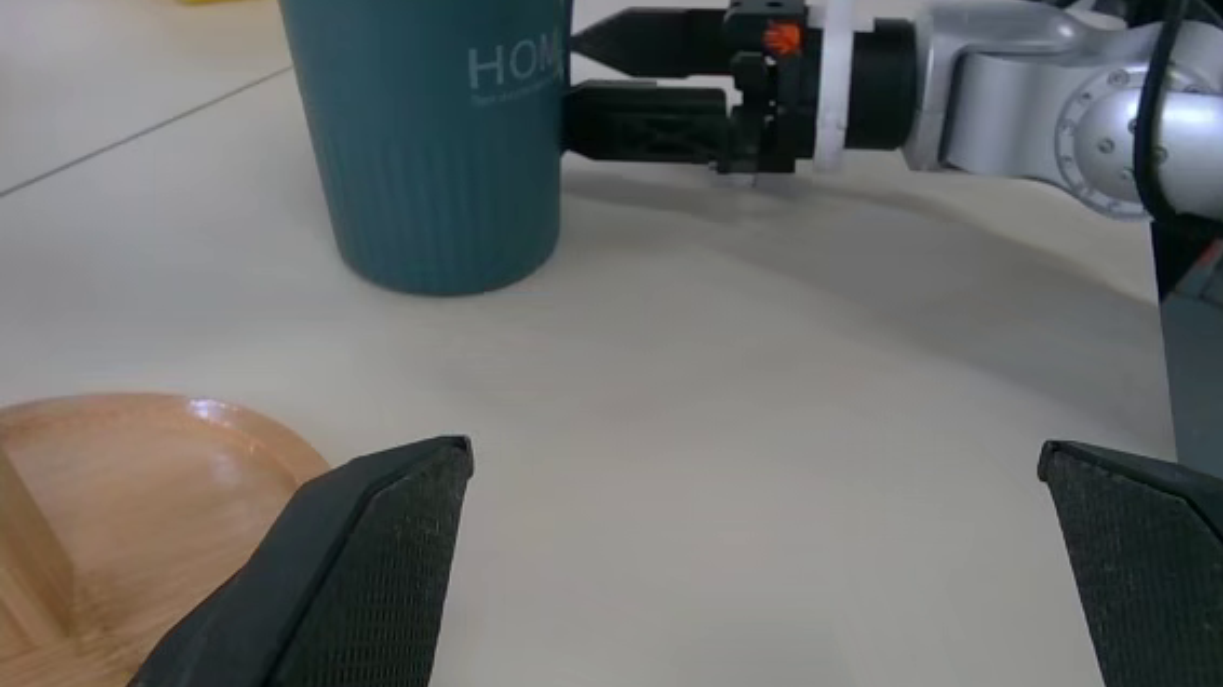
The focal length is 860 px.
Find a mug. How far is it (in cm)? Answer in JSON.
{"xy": [424, 173], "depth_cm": 24.1}
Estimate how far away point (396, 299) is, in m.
0.269
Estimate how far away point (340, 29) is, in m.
0.214
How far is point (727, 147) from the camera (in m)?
0.301
